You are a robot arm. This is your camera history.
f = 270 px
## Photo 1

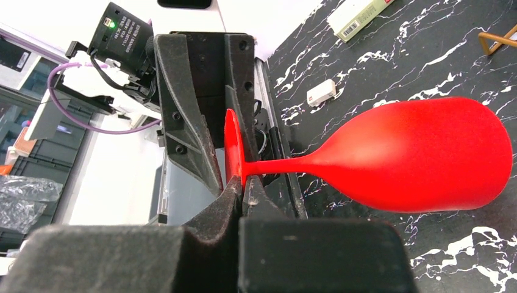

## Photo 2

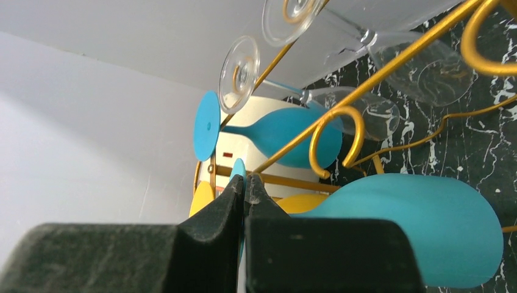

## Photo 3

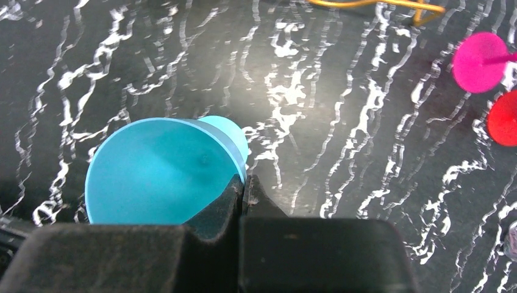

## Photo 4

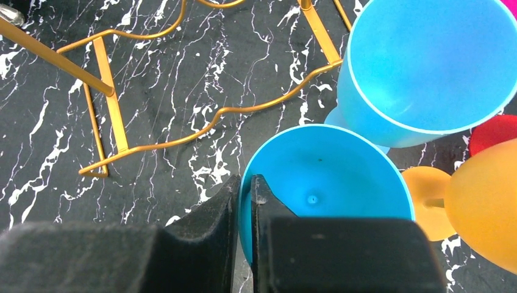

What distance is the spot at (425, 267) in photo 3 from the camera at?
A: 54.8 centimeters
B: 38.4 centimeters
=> B: 38.4 centimeters
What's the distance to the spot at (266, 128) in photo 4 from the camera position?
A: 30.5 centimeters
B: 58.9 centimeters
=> A: 30.5 centimeters
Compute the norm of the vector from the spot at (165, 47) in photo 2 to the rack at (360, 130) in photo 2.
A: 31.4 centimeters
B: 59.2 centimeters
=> B: 59.2 centimeters
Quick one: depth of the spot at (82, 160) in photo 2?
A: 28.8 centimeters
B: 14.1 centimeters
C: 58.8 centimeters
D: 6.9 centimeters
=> C: 58.8 centimeters
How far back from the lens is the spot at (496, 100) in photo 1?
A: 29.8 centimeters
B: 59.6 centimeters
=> A: 29.8 centimeters
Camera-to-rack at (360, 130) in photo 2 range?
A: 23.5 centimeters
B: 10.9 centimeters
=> B: 10.9 centimeters
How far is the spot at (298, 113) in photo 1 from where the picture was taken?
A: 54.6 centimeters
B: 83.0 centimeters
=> A: 54.6 centimeters
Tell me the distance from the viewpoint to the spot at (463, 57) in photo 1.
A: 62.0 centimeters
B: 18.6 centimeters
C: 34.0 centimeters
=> C: 34.0 centimeters
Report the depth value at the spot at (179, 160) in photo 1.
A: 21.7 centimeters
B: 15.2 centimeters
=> A: 21.7 centimeters
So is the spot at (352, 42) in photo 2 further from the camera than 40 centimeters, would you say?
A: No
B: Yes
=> B: Yes
